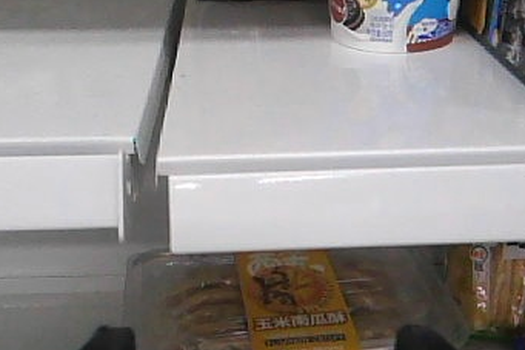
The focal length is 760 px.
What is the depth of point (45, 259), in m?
0.710
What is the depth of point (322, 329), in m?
0.515
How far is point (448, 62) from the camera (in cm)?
37.9
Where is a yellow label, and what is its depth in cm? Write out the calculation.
Pixel: (304, 335)
Opposite edges: (251, 346), (358, 336)
Size in the image = sqrt((358 - 251)^2 + (346 - 336)^2) = 107 px
Real size: about 7.2 cm
Depth = focal length * real size / size in the image = 760 * 7.2 / 107 = 51.1 cm
